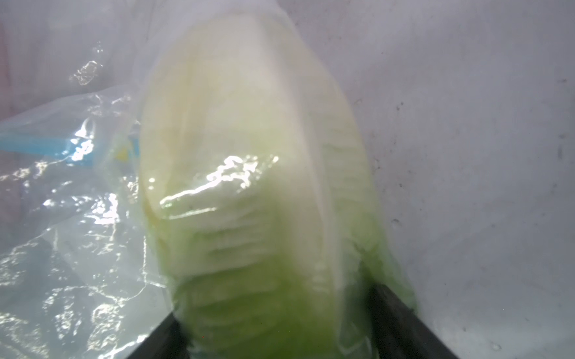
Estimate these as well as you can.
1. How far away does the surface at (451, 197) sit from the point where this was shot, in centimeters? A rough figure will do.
10cm.
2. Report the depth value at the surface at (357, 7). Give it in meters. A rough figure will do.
I'd say 0.11m.
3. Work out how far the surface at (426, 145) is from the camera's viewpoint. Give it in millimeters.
It's roughly 107mm from the lens.
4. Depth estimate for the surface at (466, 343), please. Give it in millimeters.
The camera is 104mm from the surface at (466, 343).
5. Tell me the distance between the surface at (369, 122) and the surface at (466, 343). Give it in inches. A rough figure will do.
Just about 4in.
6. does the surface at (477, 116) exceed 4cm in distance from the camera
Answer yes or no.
yes
